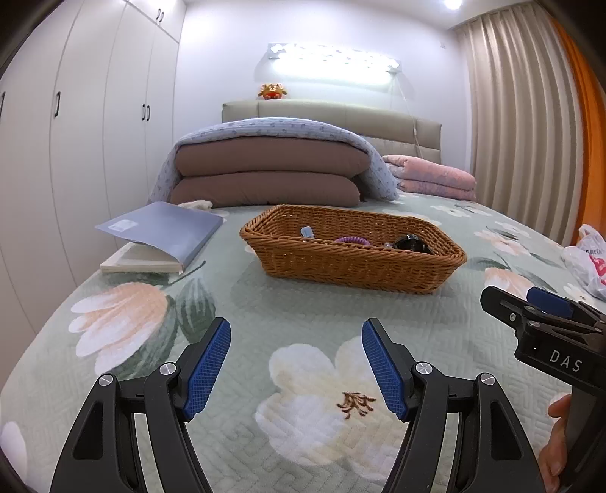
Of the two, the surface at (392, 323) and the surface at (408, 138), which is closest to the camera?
surface at (392, 323)
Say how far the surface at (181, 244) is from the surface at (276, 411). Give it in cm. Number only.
29.8
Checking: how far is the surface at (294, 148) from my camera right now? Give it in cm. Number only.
66.4
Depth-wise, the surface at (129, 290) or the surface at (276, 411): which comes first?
surface at (276, 411)
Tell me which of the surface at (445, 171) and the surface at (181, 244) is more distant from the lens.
surface at (445, 171)
